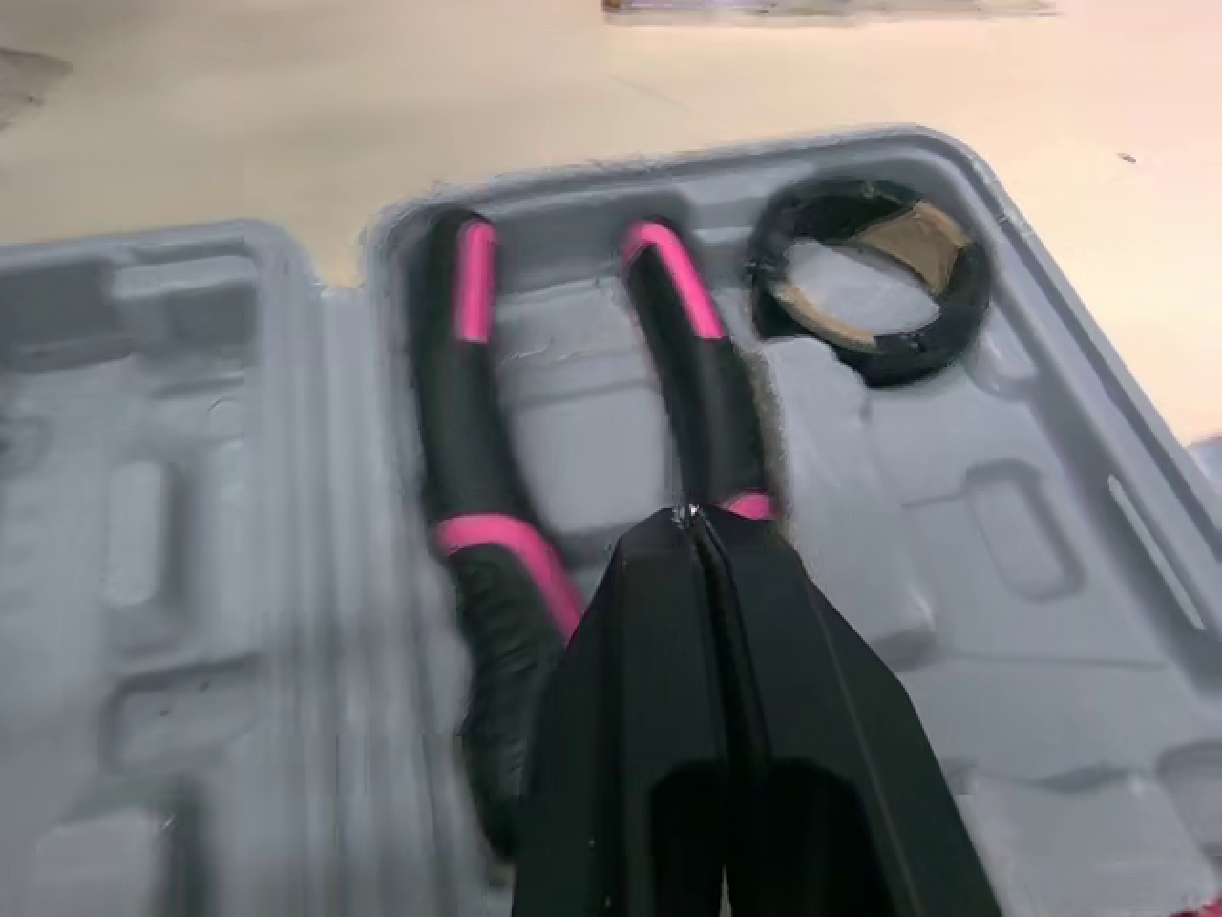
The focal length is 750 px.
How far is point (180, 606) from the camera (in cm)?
11.9
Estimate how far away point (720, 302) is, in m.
0.152
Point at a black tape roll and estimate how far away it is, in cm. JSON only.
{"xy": [884, 218], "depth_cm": 15.3}
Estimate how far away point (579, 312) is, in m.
0.156
